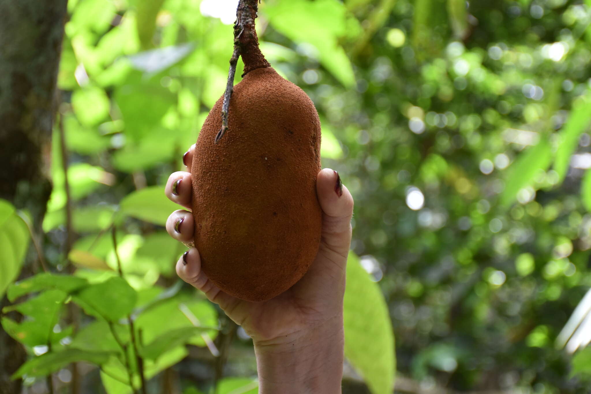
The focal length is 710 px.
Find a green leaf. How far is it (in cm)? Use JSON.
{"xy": [59, 361], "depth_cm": 57.6}
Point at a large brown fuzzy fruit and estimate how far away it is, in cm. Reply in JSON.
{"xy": [259, 188], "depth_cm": 47.2}
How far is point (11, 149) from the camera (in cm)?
66.0
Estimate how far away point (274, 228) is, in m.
0.474
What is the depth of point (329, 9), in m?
0.779
